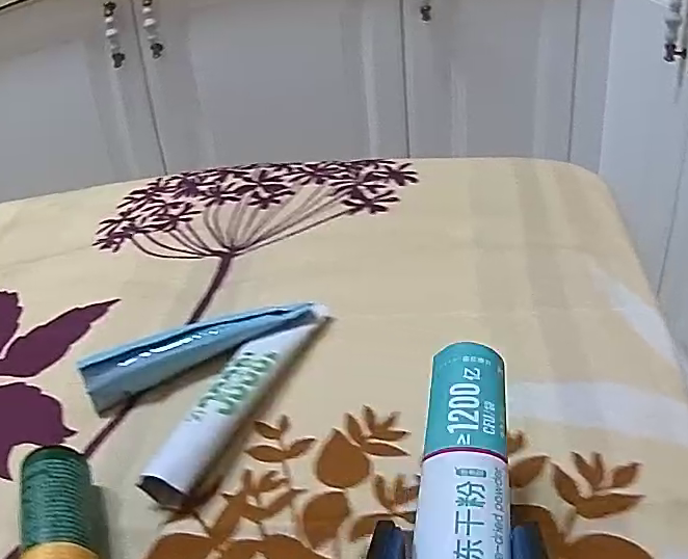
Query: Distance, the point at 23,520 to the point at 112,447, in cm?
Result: The distance is about 5 cm.
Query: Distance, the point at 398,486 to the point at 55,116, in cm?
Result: The distance is about 111 cm.
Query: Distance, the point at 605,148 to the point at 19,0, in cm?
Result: The distance is about 107 cm.
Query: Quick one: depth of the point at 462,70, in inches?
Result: 41 in, roughly.
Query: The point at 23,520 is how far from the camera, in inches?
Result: 6 in or so.
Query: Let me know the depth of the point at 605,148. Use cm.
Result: I'd estimate 107 cm.
